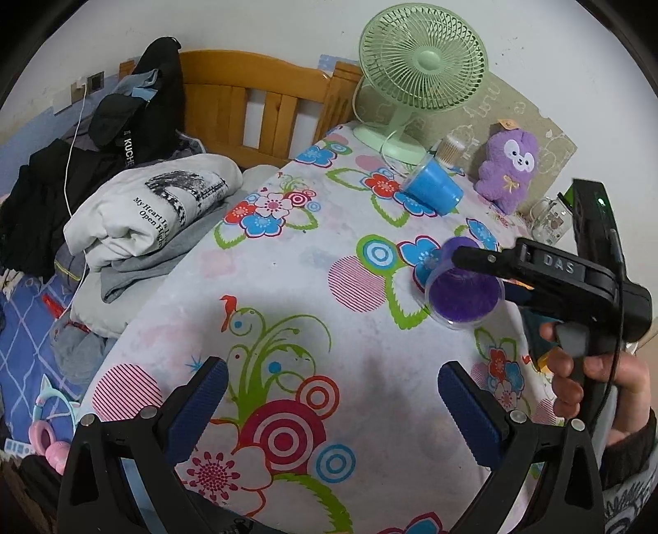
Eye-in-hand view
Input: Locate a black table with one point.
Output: Black table not found
Input: What's the distance to the spot at (273,391) from the camera position?
Output: 0.159 meters
Input: Based on this photo, what's the distance between the spot at (195,252) and the spot at (426,245)?
Output: 0.260 meters
Input: So how far away from us is the flowered worktop at (287,263) in this picture?
Output: 0.225 meters
Input: Distance, the spot at (220,440) to the purple cup at (464,296)?
Output: 0.242 meters
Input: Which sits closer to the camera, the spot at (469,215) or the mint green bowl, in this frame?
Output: Not in the image
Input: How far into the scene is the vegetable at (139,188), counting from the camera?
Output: Can't see any vegetable
